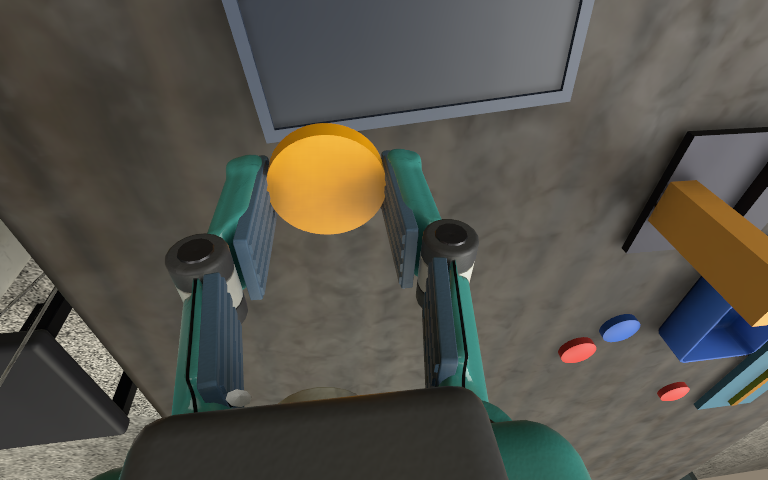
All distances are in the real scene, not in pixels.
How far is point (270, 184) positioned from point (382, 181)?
3.7cm

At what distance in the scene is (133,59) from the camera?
0.730 feet

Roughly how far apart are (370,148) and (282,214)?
0.127 feet

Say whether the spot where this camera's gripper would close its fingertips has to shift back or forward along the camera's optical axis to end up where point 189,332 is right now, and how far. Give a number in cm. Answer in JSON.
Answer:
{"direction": "back", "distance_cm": 5.3}

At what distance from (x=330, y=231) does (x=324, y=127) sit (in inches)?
1.53

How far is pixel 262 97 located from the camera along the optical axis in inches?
9.25

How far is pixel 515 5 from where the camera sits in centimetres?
22.2

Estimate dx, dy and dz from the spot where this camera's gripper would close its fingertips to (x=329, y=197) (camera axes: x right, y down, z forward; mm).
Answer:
(0, -3, 2)

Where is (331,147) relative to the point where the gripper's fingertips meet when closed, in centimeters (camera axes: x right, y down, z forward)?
(0.2, -1.7, -1.0)

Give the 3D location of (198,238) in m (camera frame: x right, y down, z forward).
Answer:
(-0.047, 0.000, 0.101)

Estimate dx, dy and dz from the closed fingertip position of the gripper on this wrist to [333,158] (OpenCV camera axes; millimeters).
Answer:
(3, -14, -8)

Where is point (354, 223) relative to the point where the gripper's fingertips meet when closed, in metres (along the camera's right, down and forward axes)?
(0.008, 0.006, 0.011)

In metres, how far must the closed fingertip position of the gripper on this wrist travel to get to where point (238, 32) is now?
0.14

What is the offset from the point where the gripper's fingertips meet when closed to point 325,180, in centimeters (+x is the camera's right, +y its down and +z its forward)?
(-0.1, -0.8, -0.3)

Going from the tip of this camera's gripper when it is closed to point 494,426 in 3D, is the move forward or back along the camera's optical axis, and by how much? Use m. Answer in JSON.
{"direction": "back", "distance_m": 0.077}

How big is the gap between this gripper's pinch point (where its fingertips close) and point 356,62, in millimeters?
133

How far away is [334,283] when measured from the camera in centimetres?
36.7

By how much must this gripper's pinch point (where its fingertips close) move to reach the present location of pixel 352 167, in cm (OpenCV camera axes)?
(0.8, -1.2, -0.5)

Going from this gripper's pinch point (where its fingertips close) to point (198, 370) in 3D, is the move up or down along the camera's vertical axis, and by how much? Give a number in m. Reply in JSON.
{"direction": "down", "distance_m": 0.036}

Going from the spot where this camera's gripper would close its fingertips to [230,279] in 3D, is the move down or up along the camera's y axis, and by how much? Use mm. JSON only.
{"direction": "down", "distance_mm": 22}
